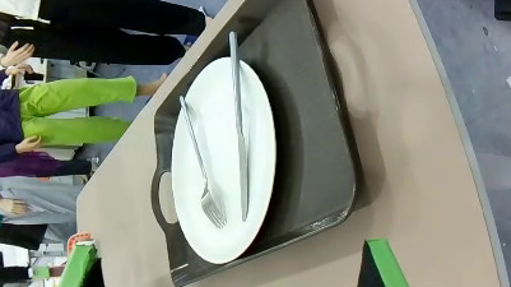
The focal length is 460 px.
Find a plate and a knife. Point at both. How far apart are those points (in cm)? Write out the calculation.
Plate: pixel (208, 97), depth ≈ 62.5 cm
Knife: pixel (233, 37), depth ≈ 53.9 cm
Gap across the image ≈ 7.4 cm
Depth gap = 62.5 - 53.9 = 8.6 cm
Straight-line distance = √(gap across the image² + depth gap²) = √(7.4² + 8.6²) = 11.3 cm
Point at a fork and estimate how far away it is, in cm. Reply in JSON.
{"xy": [210, 208], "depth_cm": 59.7}
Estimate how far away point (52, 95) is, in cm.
255.7
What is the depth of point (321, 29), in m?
0.467
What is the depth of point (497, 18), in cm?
115.0
